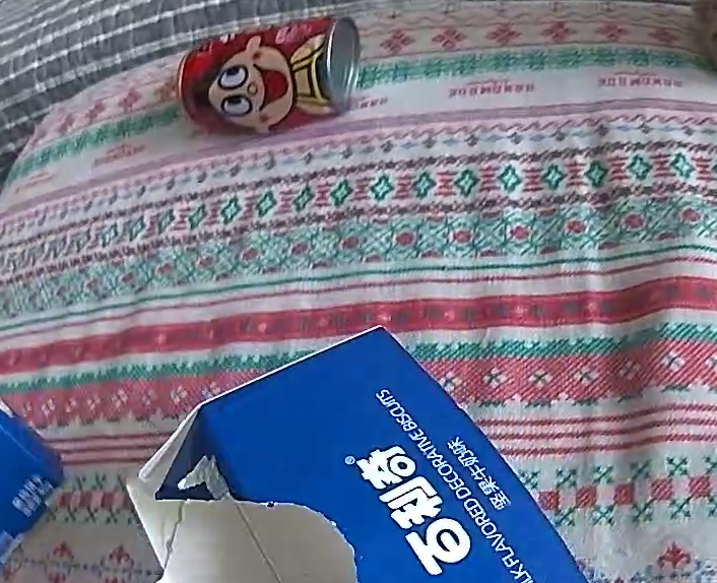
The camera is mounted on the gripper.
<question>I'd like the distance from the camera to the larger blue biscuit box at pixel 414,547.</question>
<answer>10.3 cm.</answer>
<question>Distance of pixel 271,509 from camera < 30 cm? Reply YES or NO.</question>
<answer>YES.</answer>
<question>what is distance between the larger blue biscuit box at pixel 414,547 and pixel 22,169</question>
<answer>40.4 cm.</answer>
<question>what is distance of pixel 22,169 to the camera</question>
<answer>39.1 cm.</answer>
